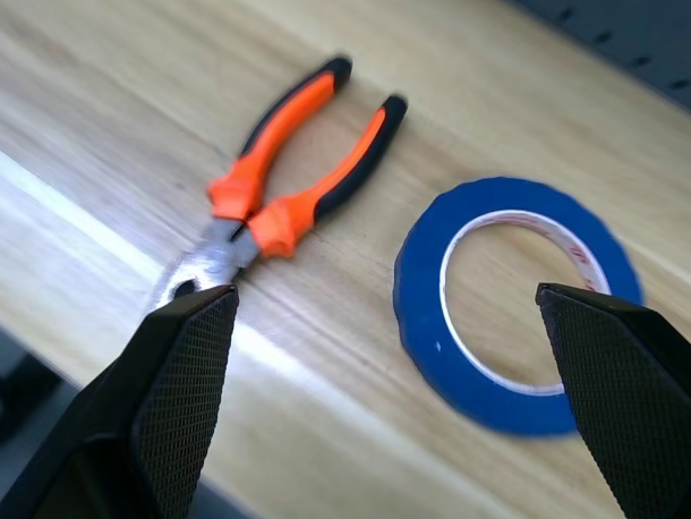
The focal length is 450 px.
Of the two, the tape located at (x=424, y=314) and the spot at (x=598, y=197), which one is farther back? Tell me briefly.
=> That would be the spot at (x=598, y=197).
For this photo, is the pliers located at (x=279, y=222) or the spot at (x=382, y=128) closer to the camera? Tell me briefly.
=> It's the pliers located at (x=279, y=222).
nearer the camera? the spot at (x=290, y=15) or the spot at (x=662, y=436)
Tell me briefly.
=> The closer one is the spot at (x=662, y=436).
